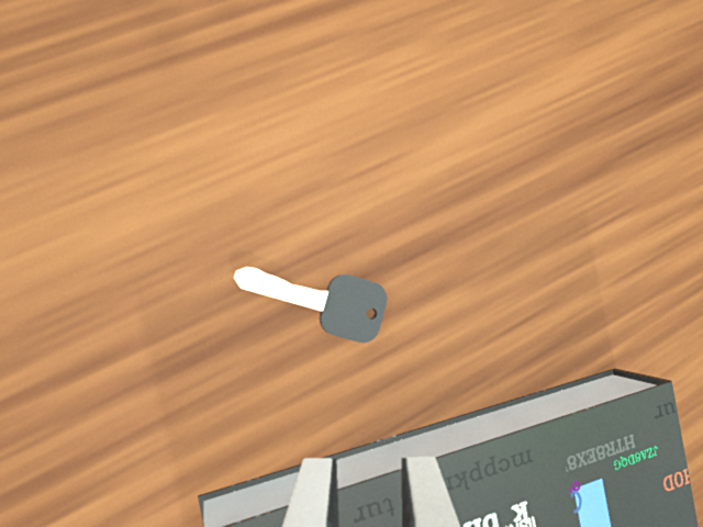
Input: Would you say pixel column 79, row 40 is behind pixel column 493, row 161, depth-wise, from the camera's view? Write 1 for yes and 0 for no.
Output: 0
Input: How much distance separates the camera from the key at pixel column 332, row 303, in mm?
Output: 188 millimetres
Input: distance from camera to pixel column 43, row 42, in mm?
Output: 168 millimetres
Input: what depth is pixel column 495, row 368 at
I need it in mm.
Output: 208 millimetres
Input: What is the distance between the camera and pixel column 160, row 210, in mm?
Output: 176 millimetres
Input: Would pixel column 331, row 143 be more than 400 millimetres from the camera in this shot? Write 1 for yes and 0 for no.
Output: 0
